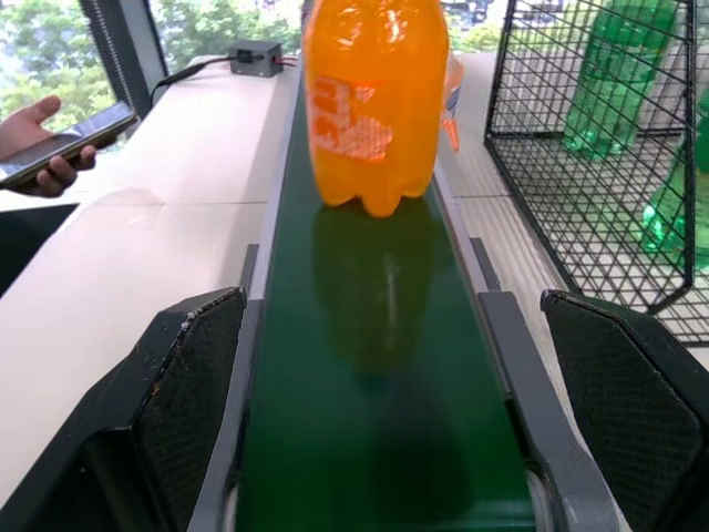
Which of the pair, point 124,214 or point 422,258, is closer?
point 422,258

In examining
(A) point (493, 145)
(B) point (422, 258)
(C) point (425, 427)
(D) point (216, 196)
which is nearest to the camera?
(C) point (425, 427)

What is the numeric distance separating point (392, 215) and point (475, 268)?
4.8 centimetres

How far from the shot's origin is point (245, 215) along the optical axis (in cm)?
33.8

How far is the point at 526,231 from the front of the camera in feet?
1.046

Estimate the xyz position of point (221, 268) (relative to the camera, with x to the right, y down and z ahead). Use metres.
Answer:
(-0.088, 0.001, 0.290)

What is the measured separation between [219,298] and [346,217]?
123 millimetres

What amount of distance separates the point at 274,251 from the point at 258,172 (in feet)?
0.719

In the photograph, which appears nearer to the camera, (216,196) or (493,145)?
(216,196)

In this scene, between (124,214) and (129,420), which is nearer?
(129,420)

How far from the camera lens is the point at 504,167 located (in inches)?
14.91

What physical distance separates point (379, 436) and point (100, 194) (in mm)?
344

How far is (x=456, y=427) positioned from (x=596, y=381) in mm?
55

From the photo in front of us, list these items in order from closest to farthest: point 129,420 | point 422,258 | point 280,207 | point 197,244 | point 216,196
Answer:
1. point 129,420
2. point 422,258
3. point 280,207
4. point 197,244
5. point 216,196

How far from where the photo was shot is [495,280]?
0.179 meters

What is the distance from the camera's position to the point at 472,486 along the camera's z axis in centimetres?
11.4

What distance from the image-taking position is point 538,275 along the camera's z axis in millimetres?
280

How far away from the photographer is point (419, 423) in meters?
0.127

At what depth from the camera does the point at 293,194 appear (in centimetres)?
22.2

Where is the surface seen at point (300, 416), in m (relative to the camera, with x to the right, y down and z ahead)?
(-0.015, 0.044, 0.128)

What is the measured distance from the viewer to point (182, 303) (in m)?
0.083

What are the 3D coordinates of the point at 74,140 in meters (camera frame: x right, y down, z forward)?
(-0.342, -0.156, 0.532)
